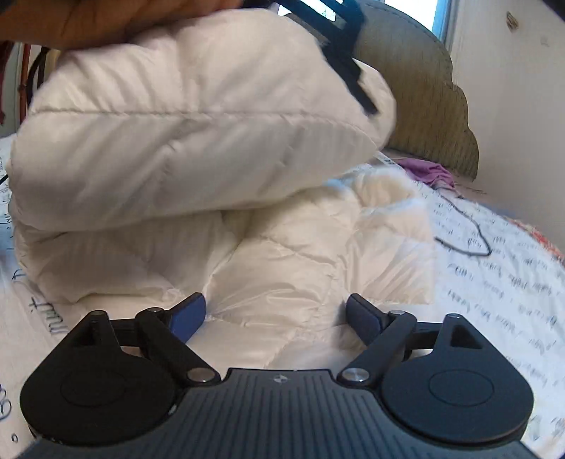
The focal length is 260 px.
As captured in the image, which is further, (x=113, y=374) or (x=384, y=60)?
(x=384, y=60)

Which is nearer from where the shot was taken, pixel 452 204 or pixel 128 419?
pixel 128 419

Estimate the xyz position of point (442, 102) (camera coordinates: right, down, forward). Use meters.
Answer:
(0.940, -0.780, 1.165)

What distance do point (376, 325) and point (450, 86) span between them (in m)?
1.668

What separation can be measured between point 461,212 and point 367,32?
3.072 feet

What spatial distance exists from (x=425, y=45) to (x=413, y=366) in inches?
60.93

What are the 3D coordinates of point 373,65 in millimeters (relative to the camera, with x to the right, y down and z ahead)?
(437, -802, 981)

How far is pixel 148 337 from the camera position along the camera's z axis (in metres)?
0.072

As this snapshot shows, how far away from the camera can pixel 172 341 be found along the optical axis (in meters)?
0.072

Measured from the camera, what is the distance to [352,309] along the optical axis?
0.123 metres

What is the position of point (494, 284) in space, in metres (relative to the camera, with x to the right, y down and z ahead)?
(0.311, 0.067, 0.283)

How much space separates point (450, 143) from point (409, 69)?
58.7 centimetres

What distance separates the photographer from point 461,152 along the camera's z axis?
4.607 ft

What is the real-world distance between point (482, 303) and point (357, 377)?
0.987ft

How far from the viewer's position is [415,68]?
1.017m

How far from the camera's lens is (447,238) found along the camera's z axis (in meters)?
0.381

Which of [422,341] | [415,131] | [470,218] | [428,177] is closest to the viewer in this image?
[422,341]

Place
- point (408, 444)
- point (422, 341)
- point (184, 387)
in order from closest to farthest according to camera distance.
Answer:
point (408, 444), point (184, 387), point (422, 341)

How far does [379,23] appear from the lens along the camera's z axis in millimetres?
855

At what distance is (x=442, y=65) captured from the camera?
1.025m

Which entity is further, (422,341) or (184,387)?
(422,341)

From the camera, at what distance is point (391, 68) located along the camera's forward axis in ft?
3.290
